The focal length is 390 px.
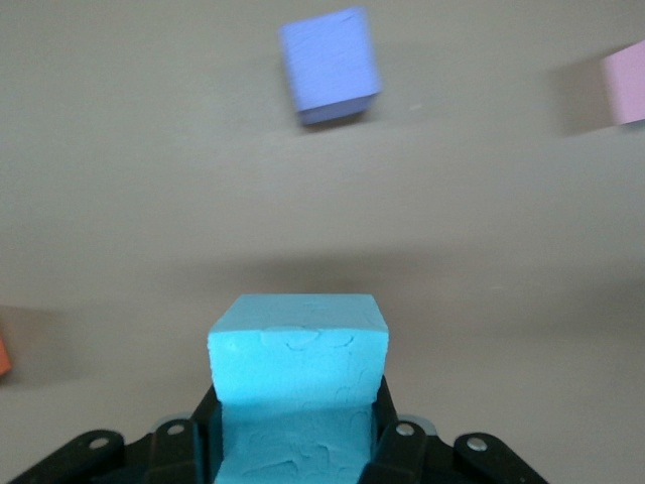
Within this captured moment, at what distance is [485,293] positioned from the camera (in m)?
0.36

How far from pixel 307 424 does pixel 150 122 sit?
0.945ft

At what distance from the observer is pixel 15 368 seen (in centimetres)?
34.9

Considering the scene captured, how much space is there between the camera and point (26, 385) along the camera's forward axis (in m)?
0.35

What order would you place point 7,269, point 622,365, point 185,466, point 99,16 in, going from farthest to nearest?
point 622,365, point 7,269, point 99,16, point 185,466

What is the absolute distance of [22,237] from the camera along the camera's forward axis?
0.33 metres

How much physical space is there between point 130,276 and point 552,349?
0.40 metres

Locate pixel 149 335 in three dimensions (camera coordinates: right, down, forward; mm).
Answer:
(-158, 80, 350)

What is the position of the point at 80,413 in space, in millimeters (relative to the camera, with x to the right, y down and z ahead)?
(-226, 154, 357)

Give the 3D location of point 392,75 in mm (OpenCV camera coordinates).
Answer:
(57, -145, 330)

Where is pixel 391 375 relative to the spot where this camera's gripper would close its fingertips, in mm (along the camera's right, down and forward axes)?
(72, 59, 201)

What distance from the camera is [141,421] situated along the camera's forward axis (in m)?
0.36

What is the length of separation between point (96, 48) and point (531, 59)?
0.36m

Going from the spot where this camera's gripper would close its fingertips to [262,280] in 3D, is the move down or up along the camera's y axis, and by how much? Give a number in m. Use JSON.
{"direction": "up", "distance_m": 0.032}

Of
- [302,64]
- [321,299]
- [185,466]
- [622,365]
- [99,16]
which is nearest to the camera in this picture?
[185,466]

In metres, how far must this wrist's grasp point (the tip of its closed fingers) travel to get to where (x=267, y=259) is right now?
0.19

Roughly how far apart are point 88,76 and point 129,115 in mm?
45

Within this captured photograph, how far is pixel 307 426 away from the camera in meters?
0.14

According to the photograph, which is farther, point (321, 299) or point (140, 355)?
point (140, 355)

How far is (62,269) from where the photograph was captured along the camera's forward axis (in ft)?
1.11

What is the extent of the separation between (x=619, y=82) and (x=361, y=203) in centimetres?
24.5

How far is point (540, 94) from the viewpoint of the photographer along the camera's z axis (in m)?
0.34

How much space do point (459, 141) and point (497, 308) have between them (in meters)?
0.16

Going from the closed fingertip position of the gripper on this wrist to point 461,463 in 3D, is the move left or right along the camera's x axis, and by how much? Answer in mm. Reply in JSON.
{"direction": "right", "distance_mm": 46}

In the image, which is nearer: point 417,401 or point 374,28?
point 374,28

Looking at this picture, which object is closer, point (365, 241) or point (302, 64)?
point (302, 64)

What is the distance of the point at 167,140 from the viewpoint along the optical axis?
0.33 meters
